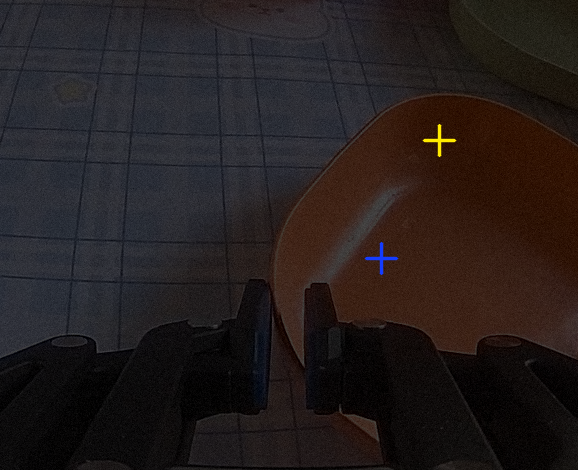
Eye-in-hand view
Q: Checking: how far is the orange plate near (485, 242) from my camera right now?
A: 211 mm
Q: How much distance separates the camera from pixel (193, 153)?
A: 221 mm
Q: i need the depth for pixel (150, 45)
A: 250 mm
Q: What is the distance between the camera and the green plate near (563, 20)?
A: 316 mm
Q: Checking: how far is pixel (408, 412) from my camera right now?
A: 77 mm
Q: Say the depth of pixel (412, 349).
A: 97 mm
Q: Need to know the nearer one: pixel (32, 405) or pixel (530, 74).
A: pixel (32, 405)
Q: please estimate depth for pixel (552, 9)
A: 319 mm
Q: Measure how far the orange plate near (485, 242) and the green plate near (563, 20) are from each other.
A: 185 mm
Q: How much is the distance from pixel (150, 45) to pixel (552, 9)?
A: 229 mm
